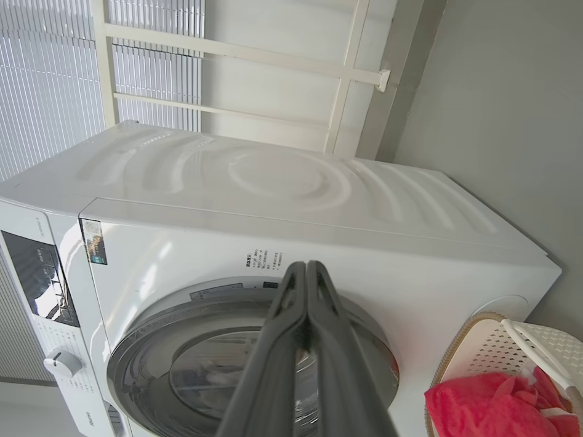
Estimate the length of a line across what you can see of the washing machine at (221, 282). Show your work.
True span: about 79.8 cm
Opposite edges: (15, 282), (553, 282)
Span in the image = 553 - 15 = 538 px
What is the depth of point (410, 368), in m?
0.53
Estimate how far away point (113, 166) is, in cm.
48.5
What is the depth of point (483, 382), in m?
0.47
